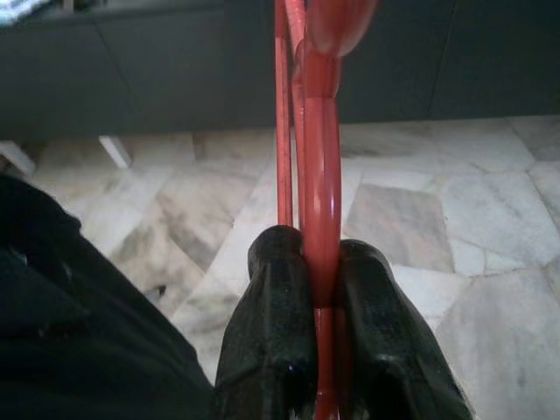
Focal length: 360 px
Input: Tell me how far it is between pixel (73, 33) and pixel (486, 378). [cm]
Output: ~121.2 cm
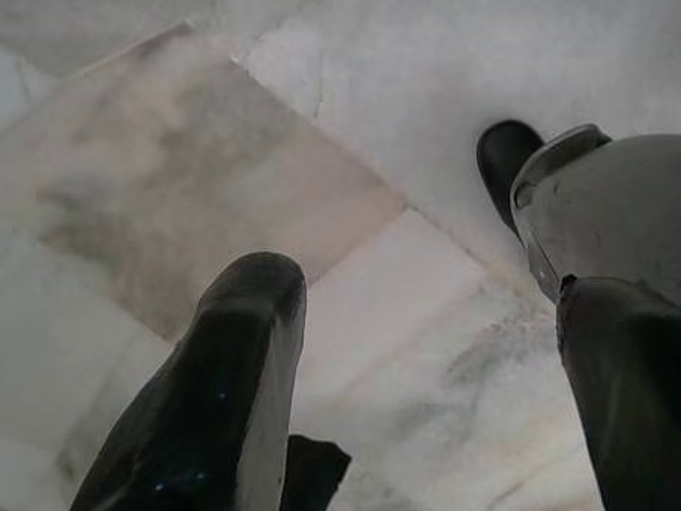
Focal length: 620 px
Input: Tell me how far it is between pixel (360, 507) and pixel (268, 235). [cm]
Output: ~35.7 cm
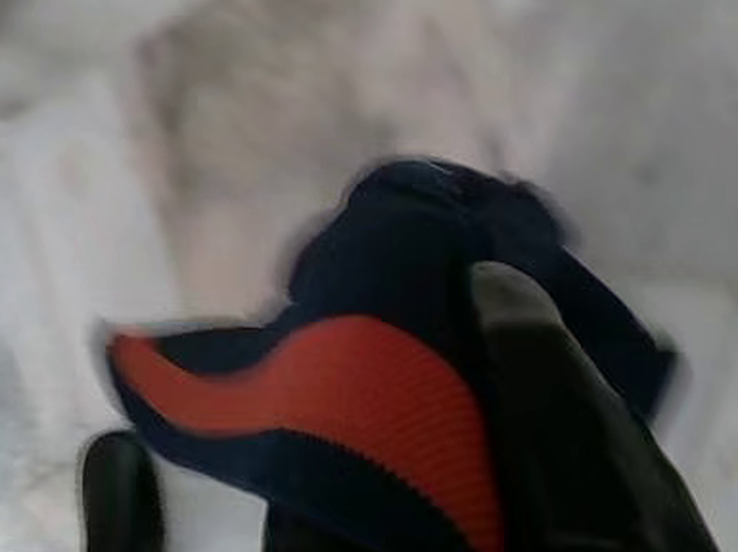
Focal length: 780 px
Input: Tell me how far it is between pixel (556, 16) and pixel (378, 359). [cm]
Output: ~67.2 cm
